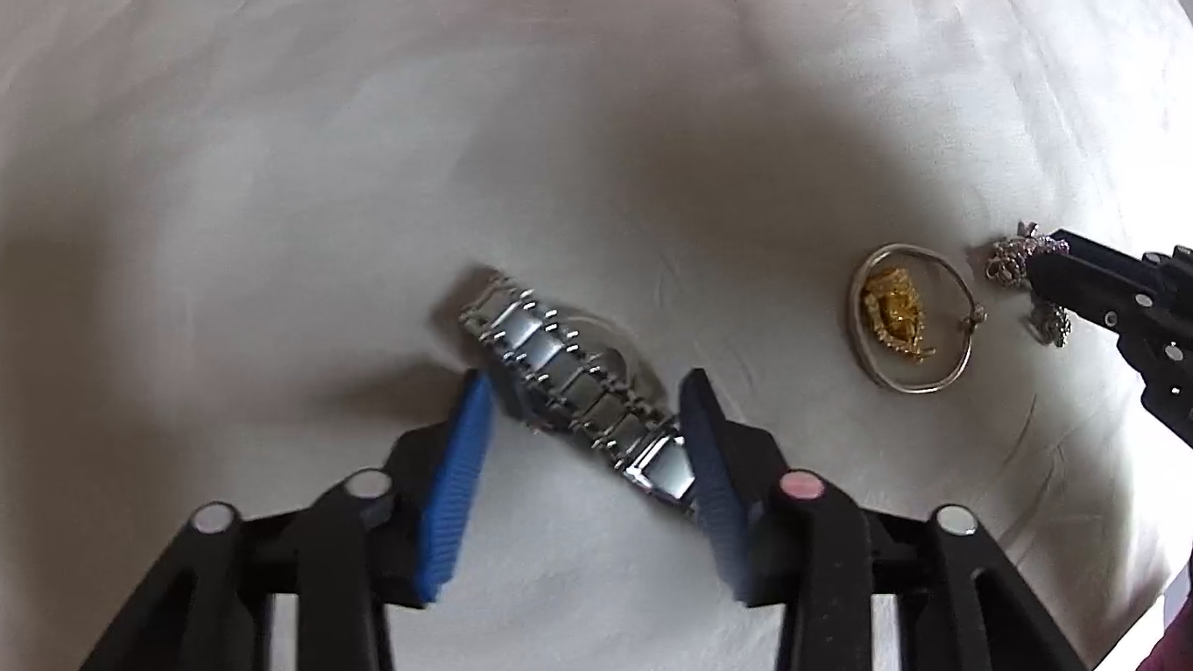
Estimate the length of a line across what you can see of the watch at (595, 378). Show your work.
Physical size ≈ 2.9 cm
Endpoints: (563, 435), (621, 335)
Size in the image = √((621 − 563)² + (435 − 335)²) = 116 px
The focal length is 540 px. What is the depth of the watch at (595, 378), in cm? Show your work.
Distance = focal length × physical size ÷ size in the image = 540 × 2.9 ÷ 116 = 13.5 cm
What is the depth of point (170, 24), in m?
0.16
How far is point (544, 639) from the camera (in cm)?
10.9
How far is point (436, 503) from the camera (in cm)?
7.6
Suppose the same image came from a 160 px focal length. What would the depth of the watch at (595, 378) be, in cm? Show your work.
Distance = focal length × physical size ÷ size in the image = 160 × 2.9 ÷ 116 = 4.0 cm
